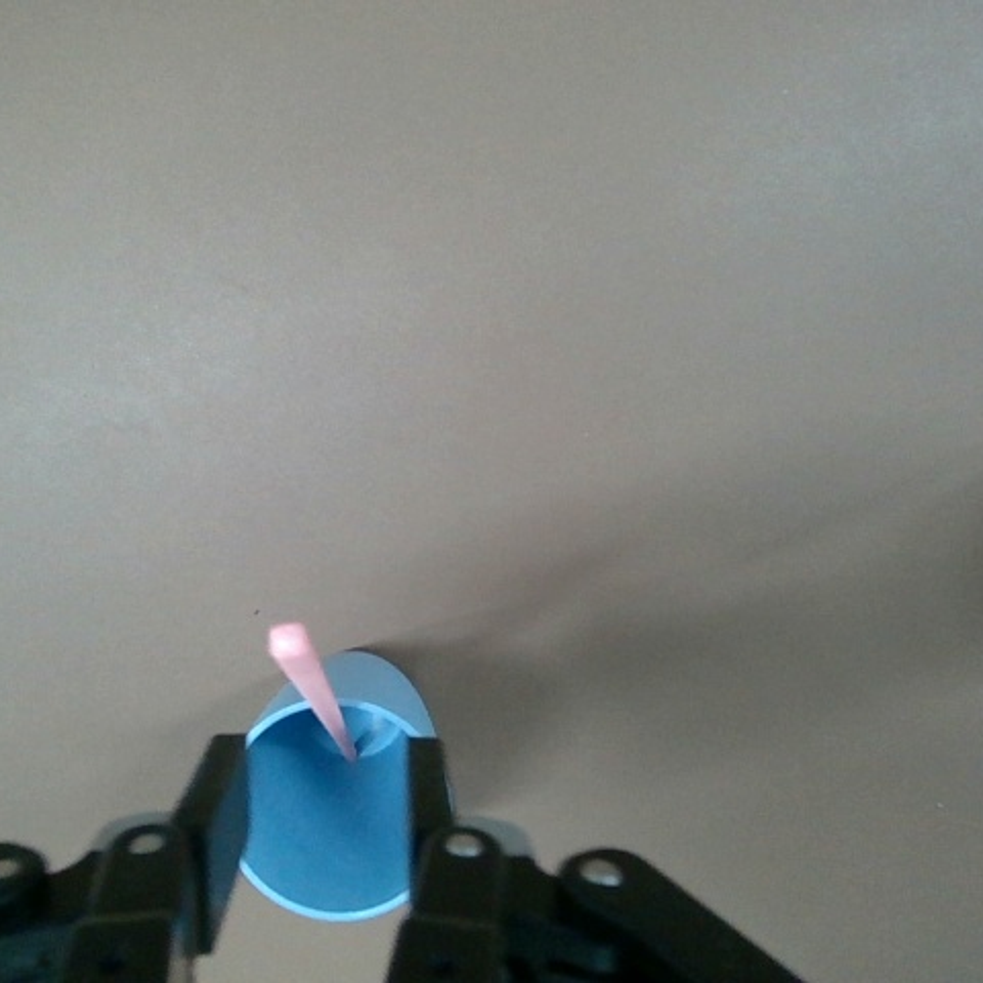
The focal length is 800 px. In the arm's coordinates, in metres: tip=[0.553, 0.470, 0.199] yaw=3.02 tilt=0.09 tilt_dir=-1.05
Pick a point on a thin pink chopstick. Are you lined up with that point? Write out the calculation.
Thin pink chopstick: at (312, 693)
Going straight down, the gripper lands at: (378, 606)
Gap right in the picture ≈ -0.012 m
Gap up in the picture ≈ 0.000 m
Picture right, in the arm's axes = (cos(yaw), sin(yaw)) = (cos(3.02), sin(3.02)) = (-0.993, 0.121)
Picture up, in the arm's axes = (-sin(yaw), cos(yaw)) = (-0.121, -0.993)
Move = gap right · picture right + gap up · picture up = -0.012 · (-0.993, 0.121) + 0.000 · (-0.121, -0.993) = (0.012, -0.001) m
Target = tip + move = (0.553, 0.470) + (0.012, -0.001) = (0.565, 0.469) m
Length of the move = √(0.012² + (-0.001)²) = 0.012 m
Lined up (within 0.02 m)? 0.012 < 0.02, so yes
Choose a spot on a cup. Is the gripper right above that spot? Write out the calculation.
Cup: at (324, 828)
Going straight down, the gripper lands at: (378, 606)
Gap right in the picture ≈ -0.020 m
Gap up in the picture ≈ -0.079 m
Picture right, in the arm's axes = (cos(yaw), sin(yaw)) = (cos(3.02), sin(3.02)) = (-0.993, 0.121)
Picture up, in the arm's axes = (-sin(yaw), cos(yaw)) = (-0.121, -0.993)
Move = gap right · picture right + gap up · picture up = -0.020 · (-0.993, 0.121) + (-0.079) · (-0.121, -0.993) = (0.029, 0.076) m
Target = tip + move = (0.553, 0.470) + (0.029, 0.076) = (0.582, 0.546) m
Length of the move = √(0.029² + 0.076²) = 0.081 m
Lined up (within 0.02 m)? 0.081 ≥ 0.02, so no
